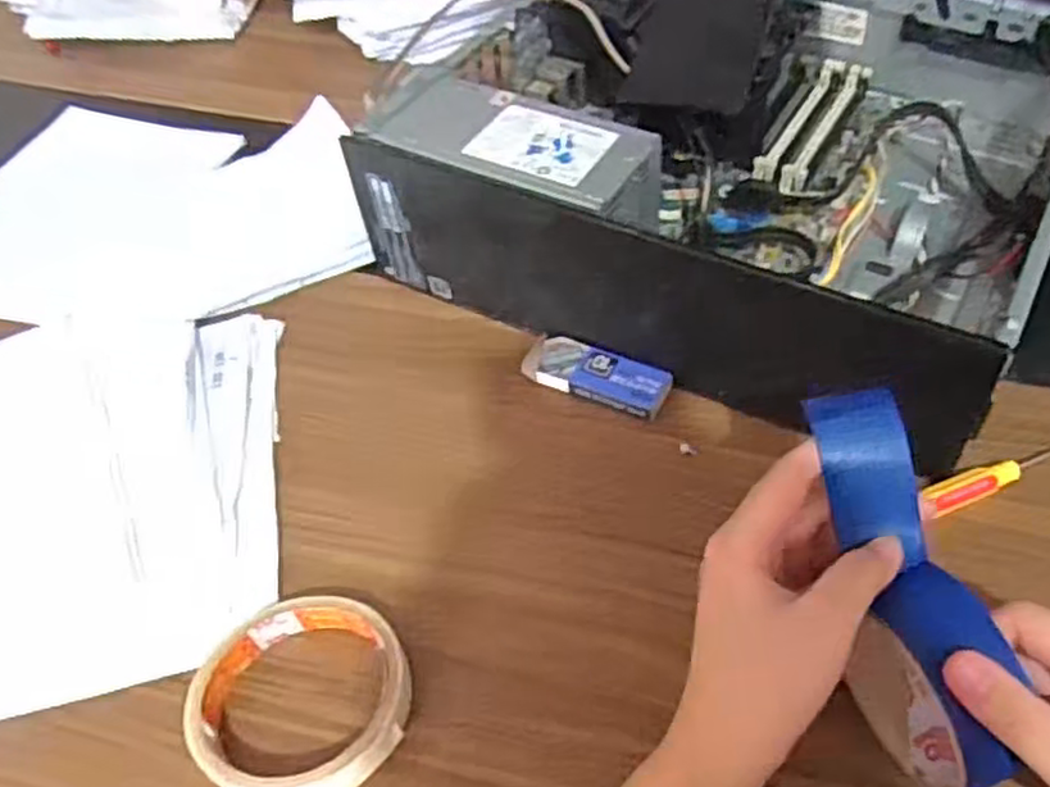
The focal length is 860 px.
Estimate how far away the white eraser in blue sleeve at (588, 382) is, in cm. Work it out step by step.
Endpoints: (527, 353), (666, 399)
True span ≈ 8.2 cm
Apparent span = √((666 - 527)² + (399 - 353)²) = 146 px
Distance = focal length · true span / apparent span = 860 · 8.2 / 146 = 48.3 cm
